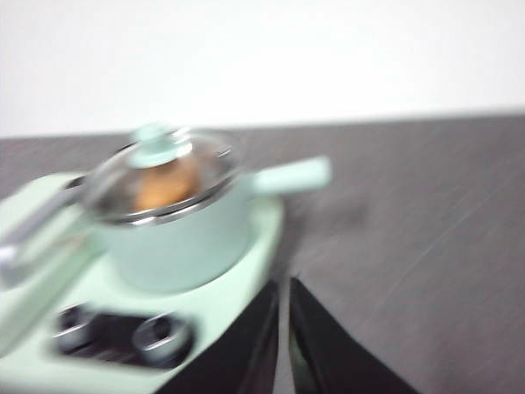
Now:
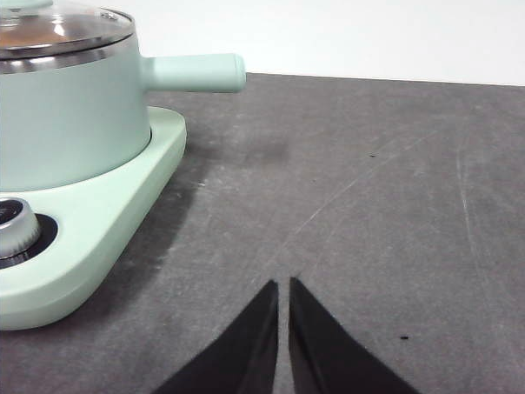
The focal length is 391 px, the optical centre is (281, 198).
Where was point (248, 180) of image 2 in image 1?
[335, 249]
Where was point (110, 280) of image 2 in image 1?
hidden
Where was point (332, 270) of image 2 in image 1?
[414, 343]
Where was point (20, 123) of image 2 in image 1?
[175, 249]
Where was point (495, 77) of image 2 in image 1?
out of view
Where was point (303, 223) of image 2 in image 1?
[387, 295]
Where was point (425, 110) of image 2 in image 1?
[501, 153]
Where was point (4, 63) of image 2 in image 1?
[165, 215]
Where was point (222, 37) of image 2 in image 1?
[300, 96]
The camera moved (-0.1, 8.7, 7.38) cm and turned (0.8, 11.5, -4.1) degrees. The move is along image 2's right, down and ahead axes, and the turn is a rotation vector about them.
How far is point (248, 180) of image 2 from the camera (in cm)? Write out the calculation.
In image 1: (335, 249)
Lens distortion: small
With the camera's turn undone = (335, 249) rotated by (-0.8, -11.5, 4.1) degrees = (252, 255)
Shift in y = 255 - 180 = 75 px
Pixels from centre = 255 - 198 = 57 px
Depth = (focal length * move down - pixels from centre * move ahead) / shift = (391 * 8.7 - 57 * 7.38) / 75 = (3401.7 - 420.66) / 75 = 2981.04 / 75 = 39.7 cm
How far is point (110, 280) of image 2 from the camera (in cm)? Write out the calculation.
In image 1: hidden, so can't triangulate
Estimated depth: about 27.8 cm
